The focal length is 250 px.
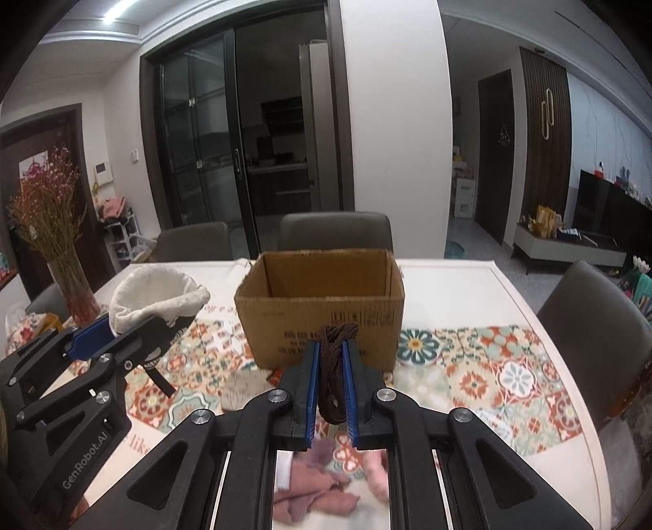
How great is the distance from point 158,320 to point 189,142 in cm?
191.0

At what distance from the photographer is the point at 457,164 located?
10.145ft

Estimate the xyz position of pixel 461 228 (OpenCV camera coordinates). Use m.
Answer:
(1.698, -0.672, 2.887)

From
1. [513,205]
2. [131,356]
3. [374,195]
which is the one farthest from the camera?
[513,205]

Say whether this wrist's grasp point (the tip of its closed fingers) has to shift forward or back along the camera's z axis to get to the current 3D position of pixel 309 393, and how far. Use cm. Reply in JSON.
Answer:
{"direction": "back", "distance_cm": 4.8}

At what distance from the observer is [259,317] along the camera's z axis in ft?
1.09

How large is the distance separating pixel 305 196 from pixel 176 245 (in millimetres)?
2715

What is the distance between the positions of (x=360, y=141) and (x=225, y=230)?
91.5 centimetres

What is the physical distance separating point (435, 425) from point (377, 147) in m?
1.45

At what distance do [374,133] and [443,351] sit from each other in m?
1.24

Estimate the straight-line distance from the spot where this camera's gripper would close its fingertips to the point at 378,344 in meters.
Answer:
0.23

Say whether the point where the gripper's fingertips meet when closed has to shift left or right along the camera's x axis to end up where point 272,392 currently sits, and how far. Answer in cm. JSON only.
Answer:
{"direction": "left", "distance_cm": 2.1}

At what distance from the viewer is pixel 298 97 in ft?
9.06

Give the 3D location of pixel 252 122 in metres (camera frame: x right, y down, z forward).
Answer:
(-1.127, -2.306, 3.000)

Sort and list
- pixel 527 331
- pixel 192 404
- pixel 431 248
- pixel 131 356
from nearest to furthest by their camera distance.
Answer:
pixel 131 356
pixel 192 404
pixel 527 331
pixel 431 248

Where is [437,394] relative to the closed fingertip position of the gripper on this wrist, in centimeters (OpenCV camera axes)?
(16.2, 13.6, 20.3)

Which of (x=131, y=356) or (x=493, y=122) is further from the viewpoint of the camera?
(x=493, y=122)

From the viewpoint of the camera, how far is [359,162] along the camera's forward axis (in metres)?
1.31

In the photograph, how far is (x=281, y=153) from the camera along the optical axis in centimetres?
337.3

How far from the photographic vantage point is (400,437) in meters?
0.06

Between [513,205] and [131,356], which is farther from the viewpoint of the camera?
[513,205]

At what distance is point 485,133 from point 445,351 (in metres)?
3.46

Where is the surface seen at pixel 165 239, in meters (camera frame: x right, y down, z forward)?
(-0.655, -0.163, 0.838)

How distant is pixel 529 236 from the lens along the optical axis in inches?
68.77

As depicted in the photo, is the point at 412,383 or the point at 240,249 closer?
the point at 412,383

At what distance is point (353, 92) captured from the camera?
1.09m

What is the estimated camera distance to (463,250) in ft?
5.79
